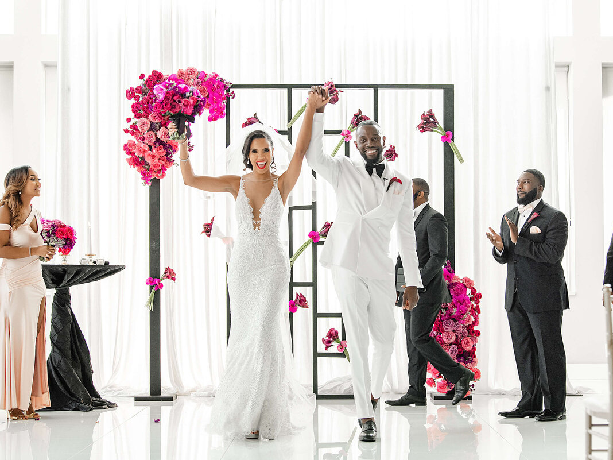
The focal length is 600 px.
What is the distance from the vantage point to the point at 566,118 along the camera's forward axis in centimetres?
658

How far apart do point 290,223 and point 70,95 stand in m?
2.59

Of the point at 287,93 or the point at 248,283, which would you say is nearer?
the point at 248,283

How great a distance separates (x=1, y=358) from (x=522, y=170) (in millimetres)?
4907

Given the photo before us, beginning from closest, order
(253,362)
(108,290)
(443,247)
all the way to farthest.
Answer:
1. (253,362)
2. (443,247)
3. (108,290)

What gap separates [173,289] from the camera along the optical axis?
5.91m

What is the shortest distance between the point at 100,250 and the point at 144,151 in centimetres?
161

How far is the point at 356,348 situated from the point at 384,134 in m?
2.87

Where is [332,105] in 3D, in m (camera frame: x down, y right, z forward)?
(-1.22, 0.26, 5.94)

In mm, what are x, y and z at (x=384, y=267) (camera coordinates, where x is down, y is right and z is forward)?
(244, 501, 3875)

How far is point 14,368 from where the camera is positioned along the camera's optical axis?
14.6 ft

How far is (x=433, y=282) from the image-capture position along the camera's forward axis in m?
4.96

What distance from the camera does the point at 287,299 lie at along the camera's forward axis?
4.18 meters

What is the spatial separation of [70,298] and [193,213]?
4.63 ft

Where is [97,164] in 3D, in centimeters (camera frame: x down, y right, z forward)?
(-65, -207, 602)

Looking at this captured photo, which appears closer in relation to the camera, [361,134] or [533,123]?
[361,134]

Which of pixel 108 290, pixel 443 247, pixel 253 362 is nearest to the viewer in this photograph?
pixel 253 362

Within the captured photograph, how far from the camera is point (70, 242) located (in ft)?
15.7

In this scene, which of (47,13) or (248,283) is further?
(47,13)

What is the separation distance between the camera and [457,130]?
6.11 meters

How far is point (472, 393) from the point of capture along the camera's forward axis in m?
5.73

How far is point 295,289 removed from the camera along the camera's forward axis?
601cm

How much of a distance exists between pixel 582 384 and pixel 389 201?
351 cm
